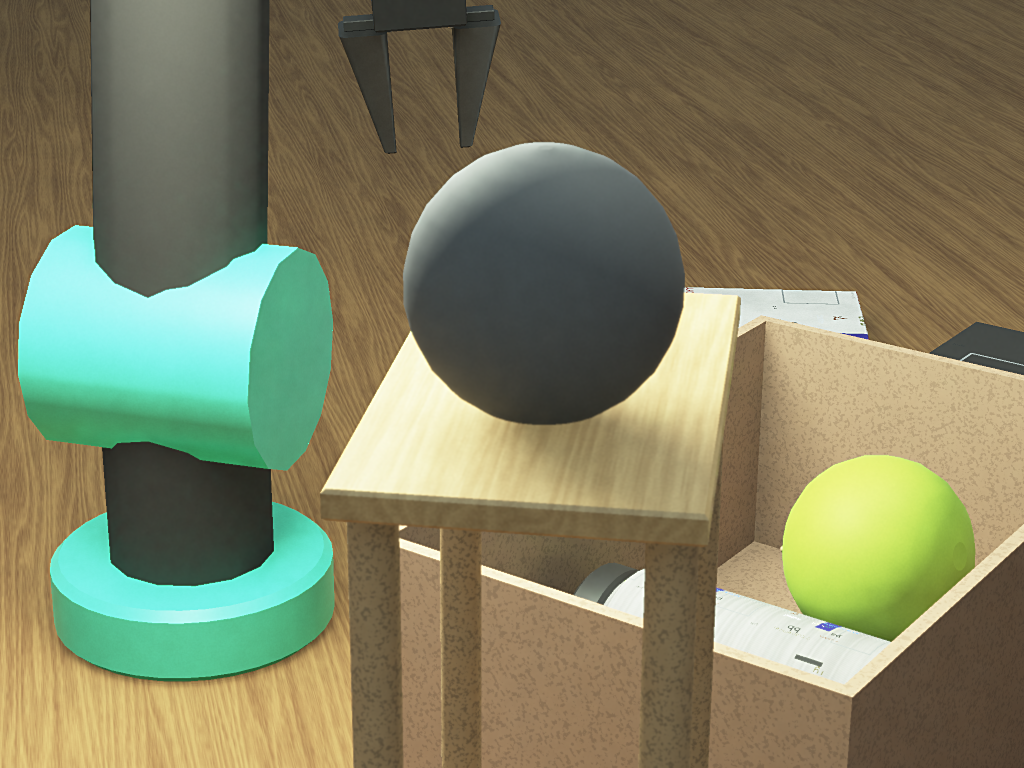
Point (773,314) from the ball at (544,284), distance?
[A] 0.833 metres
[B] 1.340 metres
[A] 0.833 metres
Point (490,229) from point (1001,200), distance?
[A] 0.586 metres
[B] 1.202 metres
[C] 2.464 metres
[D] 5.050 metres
[B] 1.202 metres
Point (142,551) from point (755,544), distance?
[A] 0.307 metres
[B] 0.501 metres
[A] 0.307 metres
